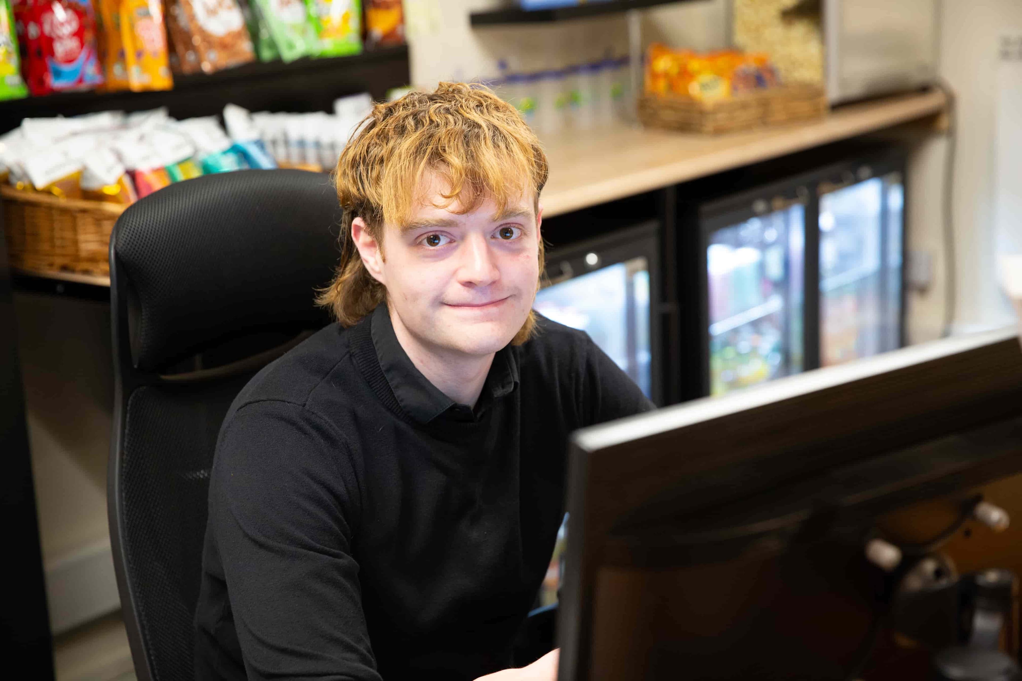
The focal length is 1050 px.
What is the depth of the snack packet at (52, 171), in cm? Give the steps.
Edges: (22, 166), (82, 166)
Actual size: about 10.0 cm
Size in pixels = 82 - 22 = 60 px
Distance from the camera = focal length * actual size / size in pixels = 1050 * 10.0 / 60 = 175.0 cm
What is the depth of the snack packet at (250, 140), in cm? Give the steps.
Edges: (229, 103), (265, 169)
Actual size: about 14.5 cm
Size in pixels = sqrt((265 - 229)^2 + (169 - 103)^2) = 75 px
Distance from the camera = focal length * actual size / size in pixels = 1050 * 14.5 / 75 = 203.0 cm
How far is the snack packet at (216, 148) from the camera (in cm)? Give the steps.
Edges: (175, 123), (249, 168)
Actual size: about 15.8 cm
Size in pixels = sqrt((249 - 175)^2 + (168 - 123)^2) = 87 px
Distance from the camera = focal length * actual size / size in pixels = 1050 * 15.8 / 87 = 190.7 cm
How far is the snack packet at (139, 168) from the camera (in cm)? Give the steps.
Edges: (125, 133), (154, 191)
Actual size: about 11.3 cm
Size in pixels = sqrt((154 - 125)^2 + (191 - 133)^2) = 65 px
Distance from the camera = focal length * actual size / size in pixels = 1050 * 11.3 / 65 = 182.5 cm
